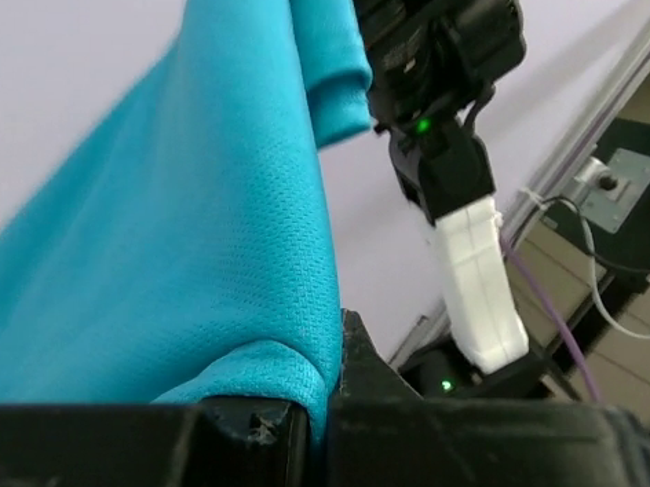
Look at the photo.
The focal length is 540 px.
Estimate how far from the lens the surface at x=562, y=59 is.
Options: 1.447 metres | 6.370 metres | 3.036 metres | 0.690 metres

0.690 metres

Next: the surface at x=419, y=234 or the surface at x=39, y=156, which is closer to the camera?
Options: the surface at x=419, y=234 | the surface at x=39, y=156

the surface at x=39, y=156

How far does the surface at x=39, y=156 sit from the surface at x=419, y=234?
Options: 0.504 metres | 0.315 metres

0.504 metres

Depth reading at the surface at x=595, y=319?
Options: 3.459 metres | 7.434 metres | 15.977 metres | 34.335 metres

3.459 metres

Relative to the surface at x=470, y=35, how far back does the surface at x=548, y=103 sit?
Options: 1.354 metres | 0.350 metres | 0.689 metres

0.350 metres

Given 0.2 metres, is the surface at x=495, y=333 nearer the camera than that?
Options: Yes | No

No

